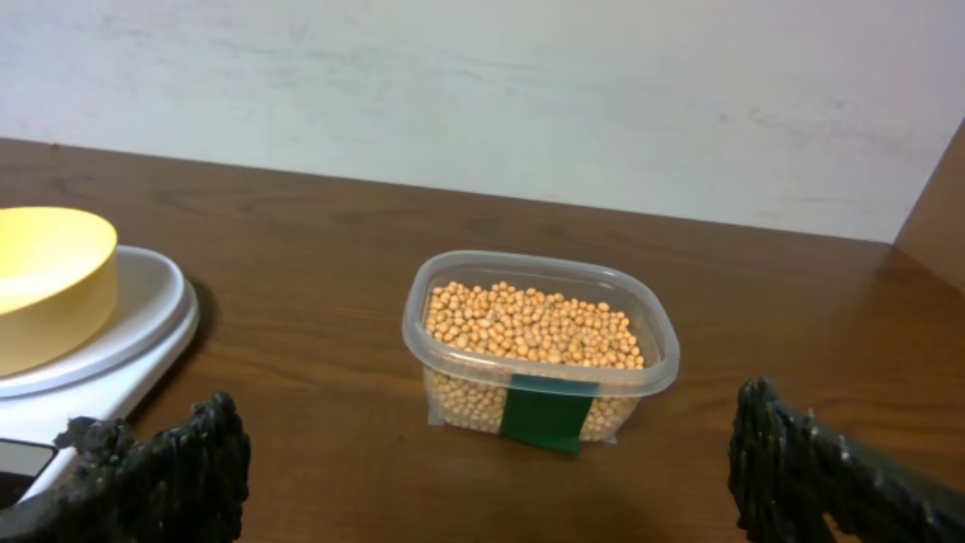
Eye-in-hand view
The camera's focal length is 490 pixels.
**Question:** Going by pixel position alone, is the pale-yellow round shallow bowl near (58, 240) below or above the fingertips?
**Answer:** above

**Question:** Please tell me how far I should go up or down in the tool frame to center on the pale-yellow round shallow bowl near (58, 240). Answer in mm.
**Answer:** down by 37mm

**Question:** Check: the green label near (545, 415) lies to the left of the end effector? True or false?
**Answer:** false

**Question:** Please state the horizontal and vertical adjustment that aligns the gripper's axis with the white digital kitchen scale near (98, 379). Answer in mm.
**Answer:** left by 210mm and down by 95mm

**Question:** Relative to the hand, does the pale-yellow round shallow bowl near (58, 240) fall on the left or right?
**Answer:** left

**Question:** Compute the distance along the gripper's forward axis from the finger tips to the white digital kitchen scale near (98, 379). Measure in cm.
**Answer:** about 14.4cm

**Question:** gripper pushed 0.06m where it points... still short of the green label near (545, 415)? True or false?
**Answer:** true

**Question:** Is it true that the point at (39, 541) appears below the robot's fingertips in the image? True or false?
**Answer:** true

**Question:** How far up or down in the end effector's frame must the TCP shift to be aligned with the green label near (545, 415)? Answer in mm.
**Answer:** down by 117mm

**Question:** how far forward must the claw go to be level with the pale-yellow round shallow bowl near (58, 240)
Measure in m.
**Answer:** about 0.206m

